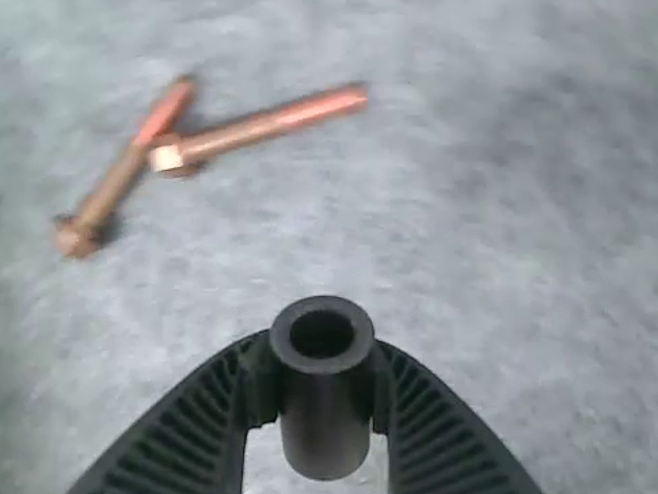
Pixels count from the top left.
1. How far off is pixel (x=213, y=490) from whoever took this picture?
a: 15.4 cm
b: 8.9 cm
b
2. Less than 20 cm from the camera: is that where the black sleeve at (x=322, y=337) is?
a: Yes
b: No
a
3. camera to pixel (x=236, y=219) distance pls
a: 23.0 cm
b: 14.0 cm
a
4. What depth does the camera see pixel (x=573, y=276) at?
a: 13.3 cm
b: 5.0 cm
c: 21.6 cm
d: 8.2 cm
c
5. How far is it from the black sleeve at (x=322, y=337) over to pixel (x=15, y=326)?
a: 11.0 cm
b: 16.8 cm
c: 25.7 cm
b
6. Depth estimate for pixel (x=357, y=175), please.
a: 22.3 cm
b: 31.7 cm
a
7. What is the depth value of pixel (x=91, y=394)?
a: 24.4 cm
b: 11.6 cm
a
